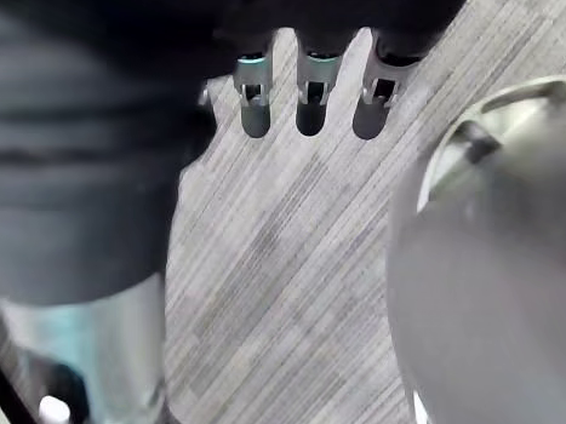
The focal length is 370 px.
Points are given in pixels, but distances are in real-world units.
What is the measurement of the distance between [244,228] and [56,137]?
2.024ft

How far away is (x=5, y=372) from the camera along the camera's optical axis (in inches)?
35.04

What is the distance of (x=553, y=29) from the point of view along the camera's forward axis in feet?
1.576

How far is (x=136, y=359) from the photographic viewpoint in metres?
0.074

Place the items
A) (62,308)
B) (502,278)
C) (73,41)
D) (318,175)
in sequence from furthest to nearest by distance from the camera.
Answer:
(318,175) > (502,278) > (62,308) > (73,41)

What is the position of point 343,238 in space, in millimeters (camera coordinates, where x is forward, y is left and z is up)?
(604, -96, -42)

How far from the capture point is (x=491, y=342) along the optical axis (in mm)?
146

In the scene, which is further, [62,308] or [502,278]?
[502,278]

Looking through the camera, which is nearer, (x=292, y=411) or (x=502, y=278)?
(x=502, y=278)

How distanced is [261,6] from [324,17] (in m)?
0.018

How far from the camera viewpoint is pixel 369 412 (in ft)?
1.978

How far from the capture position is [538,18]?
48.6 cm

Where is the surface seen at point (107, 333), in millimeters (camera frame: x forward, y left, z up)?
(68, 33, -23)

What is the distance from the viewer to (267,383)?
66.2cm

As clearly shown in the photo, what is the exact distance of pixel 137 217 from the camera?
61 mm

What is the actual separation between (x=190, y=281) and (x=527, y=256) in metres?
0.632

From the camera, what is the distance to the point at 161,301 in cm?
7.8

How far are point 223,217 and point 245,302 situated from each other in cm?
16.0

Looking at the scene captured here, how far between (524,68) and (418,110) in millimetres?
131

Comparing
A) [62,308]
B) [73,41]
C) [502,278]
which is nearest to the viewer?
[73,41]

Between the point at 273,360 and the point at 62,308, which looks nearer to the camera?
the point at 62,308

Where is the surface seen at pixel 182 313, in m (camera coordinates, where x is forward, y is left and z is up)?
(0.714, 0.199, -0.200)

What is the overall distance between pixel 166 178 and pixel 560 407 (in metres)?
0.137
